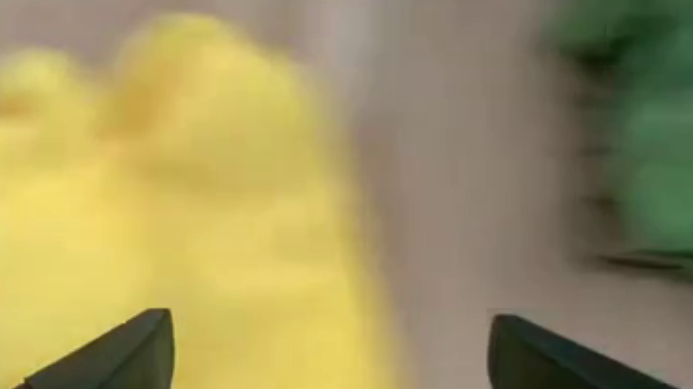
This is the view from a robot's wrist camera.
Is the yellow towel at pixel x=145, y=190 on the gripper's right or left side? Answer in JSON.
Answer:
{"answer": "left"}
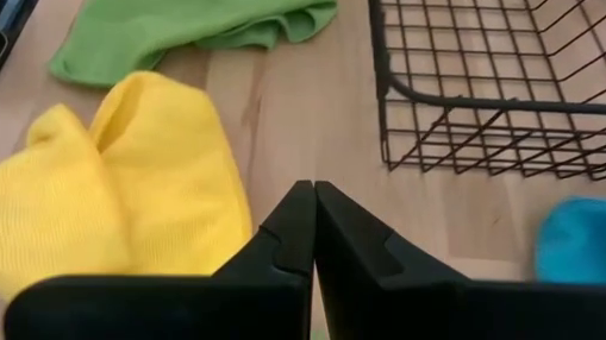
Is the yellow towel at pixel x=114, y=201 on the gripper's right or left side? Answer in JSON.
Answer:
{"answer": "left"}
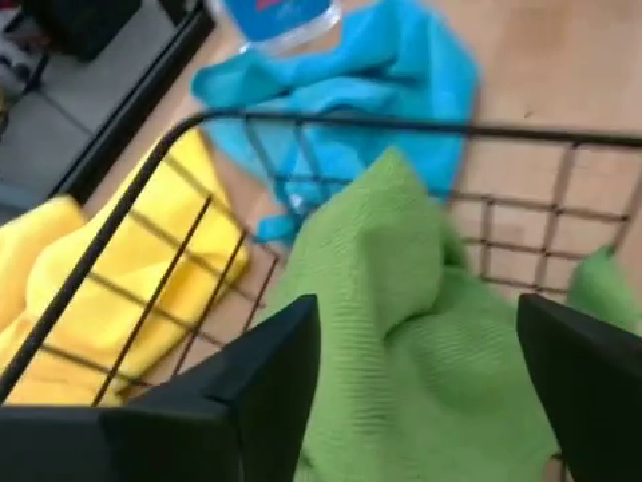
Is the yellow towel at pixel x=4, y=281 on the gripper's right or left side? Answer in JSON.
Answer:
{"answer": "left"}
